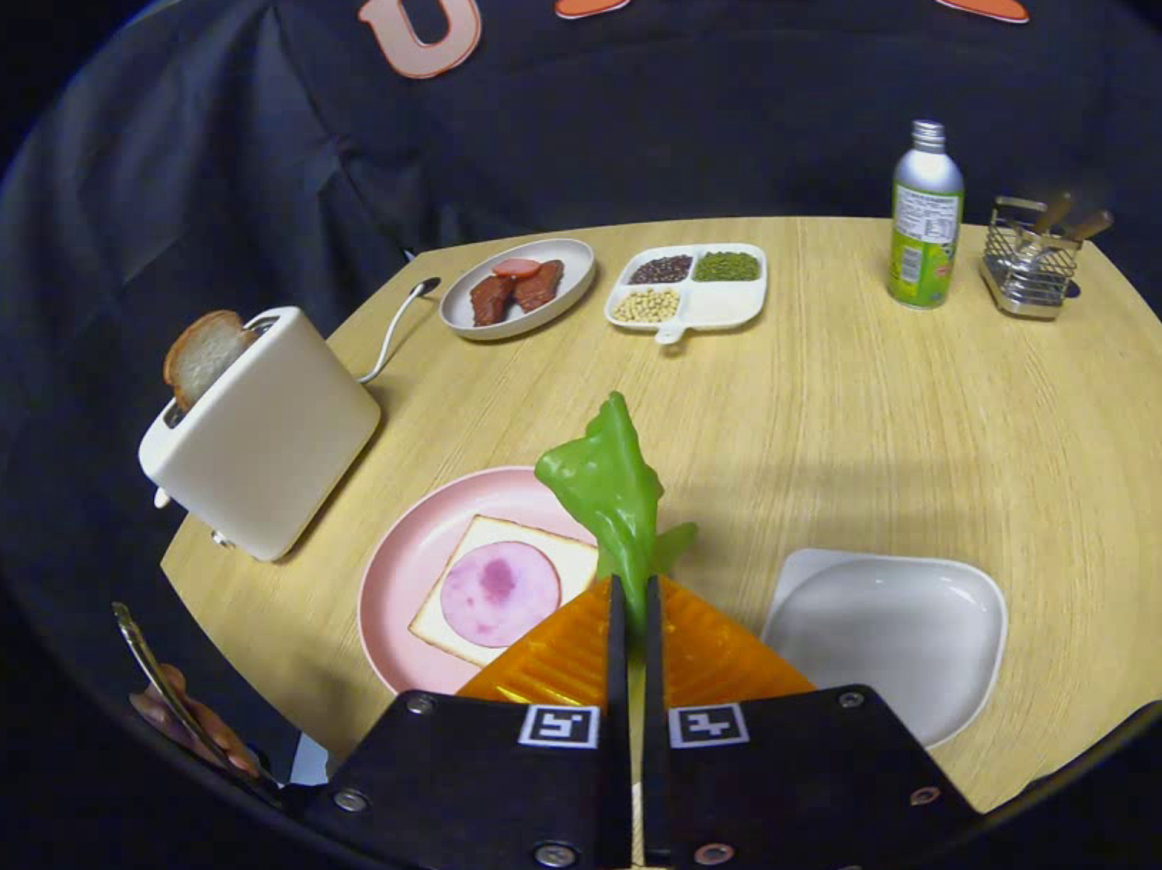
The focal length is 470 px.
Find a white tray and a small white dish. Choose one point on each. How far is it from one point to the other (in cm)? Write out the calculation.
White tray: at (716, 303), depth ~ 42.7 cm
Small white dish: at (563, 249), depth ~ 59.8 cm
Gap across the image ~ 21.4 cm
Depth gap = 59.8 - 42.7 = 17.1 cm
Straight-line distance = sqrt(gap across the image**2 + depth gap**2) = sqrt(21.4**2 + 17.1**2) = 27.4 cm
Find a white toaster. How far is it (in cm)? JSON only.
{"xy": [246, 460], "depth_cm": 27.9}
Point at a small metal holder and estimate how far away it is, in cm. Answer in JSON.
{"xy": [1028, 263], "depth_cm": 29.4}
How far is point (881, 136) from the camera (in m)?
0.486
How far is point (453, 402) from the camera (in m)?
0.438
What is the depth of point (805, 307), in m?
0.412
